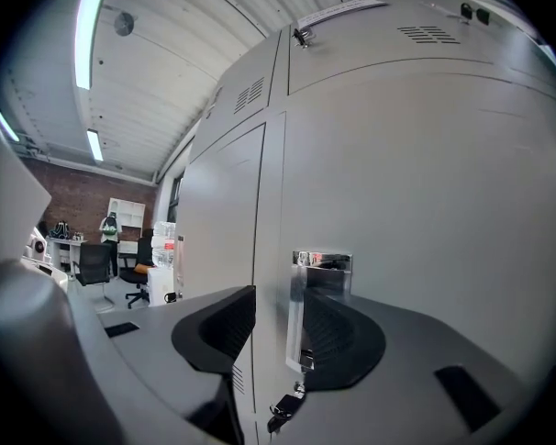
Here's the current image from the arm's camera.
<question>Of the spot at pixel column 380, row 122 and the handle near column 297, row 304, which sits deeper in the scene?
1: the spot at pixel column 380, row 122
2: the handle near column 297, row 304</question>
<answer>2</answer>
<question>how far away is the spot at pixel column 259, row 254 from the camera in this shot
1: 12.7 centimeters
2: 21.0 centimeters</question>
<answer>1</answer>
<question>Ranking the spot at pixel column 397, row 165 and the spot at pixel column 240, row 183 by distance from the camera, which comes out farther?
1: the spot at pixel column 397, row 165
2: the spot at pixel column 240, row 183</question>
<answer>2</answer>
<question>In the actual world, the spot at pixel column 218, row 157 is how far from the handle near column 297, row 304?
1: 22.9 centimeters
2: 47.4 centimeters</question>
<answer>1</answer>
<question>What's the z-distance of the spot at pixel column 320, row 209 from the camera?
1: 9.7 centimeters
2: 16.3 centimeters</question>
<answer>1</answer>
<question>Ranking the spot at pixel column 296, row 341 and the spot at pixel column 218, row 157 by distance from the camera, which comes out farther?
1: the spot at pixel column 296, row 341
2: the spot at pixel column 218, row 157</question>
<answer>2</answer>
